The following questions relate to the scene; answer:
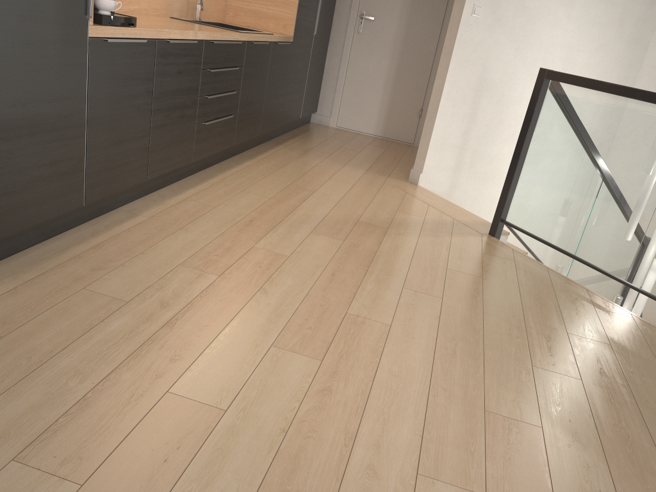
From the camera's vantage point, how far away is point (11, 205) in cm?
202

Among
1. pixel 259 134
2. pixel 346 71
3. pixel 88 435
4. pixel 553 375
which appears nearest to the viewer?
pixel 88 435

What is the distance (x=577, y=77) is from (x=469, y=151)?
4.93ft

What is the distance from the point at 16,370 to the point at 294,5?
371 centimetres

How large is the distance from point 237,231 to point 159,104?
746 mm

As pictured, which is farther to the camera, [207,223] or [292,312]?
[207,223]

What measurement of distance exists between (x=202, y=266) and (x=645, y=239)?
207 centimetres

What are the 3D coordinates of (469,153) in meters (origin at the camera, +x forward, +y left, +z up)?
(4.45, -1.11, 0.73)

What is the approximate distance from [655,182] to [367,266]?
4.61ft

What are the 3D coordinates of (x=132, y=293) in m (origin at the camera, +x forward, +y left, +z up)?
(2.07, 0.71, -0.17)

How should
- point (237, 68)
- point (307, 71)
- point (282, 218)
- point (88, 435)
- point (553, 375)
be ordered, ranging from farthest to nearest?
point (307, 71) → point (237, 68) → point (282, 218) → point (553, 375) → point (88, 435)

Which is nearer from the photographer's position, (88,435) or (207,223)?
(88,435)

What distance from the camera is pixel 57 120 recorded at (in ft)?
7.01

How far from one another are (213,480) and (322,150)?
12.3ft

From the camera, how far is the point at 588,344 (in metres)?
2.36

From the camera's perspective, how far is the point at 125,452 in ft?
4.49

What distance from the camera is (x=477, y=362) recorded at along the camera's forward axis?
2.06 m

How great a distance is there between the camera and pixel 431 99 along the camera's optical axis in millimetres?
4157

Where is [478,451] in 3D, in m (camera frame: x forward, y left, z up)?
(1.61, -0.43, -0.58)

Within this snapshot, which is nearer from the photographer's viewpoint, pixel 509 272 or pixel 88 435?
pixel 88 435

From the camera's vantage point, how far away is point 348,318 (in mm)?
2192

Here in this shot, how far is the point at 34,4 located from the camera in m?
1.88

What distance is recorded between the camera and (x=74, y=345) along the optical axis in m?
1.72
